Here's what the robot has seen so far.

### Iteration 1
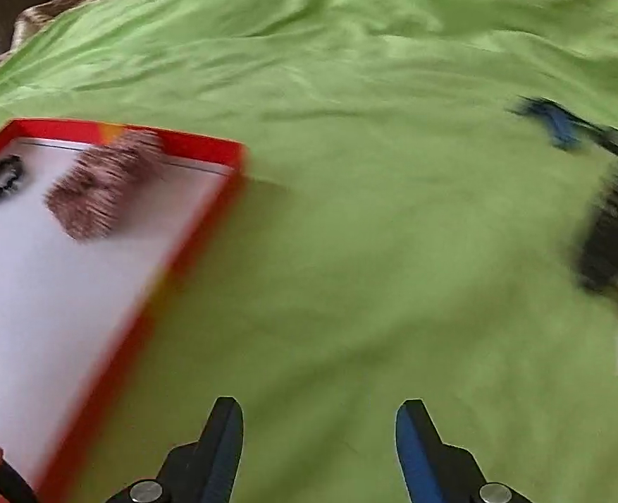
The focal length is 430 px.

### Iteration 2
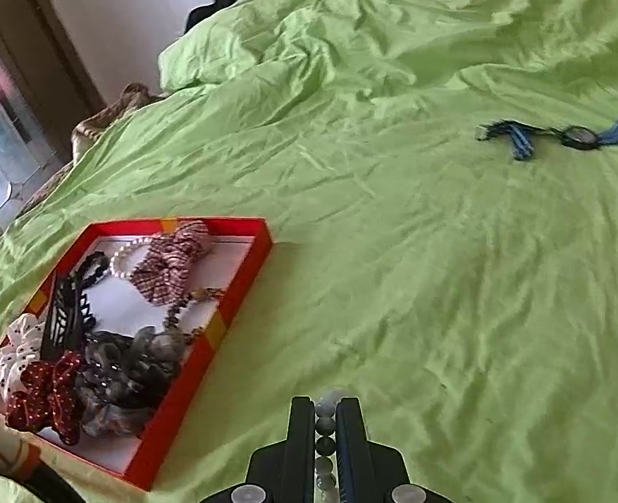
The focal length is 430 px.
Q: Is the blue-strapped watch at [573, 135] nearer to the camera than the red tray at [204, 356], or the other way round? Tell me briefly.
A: The closer one is the red tray.
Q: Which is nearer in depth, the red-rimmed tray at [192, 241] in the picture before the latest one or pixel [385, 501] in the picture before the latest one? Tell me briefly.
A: Pixel [385, 501] in the picture before the latest one is nearer.
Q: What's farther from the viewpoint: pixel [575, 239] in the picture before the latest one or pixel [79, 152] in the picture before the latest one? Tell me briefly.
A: It would be pixel [79, 152] in the picture before the latest one.
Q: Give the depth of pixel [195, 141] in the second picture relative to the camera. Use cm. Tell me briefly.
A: Depth: 64.4 centimeters.
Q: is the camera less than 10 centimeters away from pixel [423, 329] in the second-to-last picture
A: No.
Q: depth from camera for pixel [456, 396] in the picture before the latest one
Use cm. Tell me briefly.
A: I'd say 19.9 centimeters.
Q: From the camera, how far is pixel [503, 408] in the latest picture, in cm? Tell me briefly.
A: The depth is 23.9 centimeters.
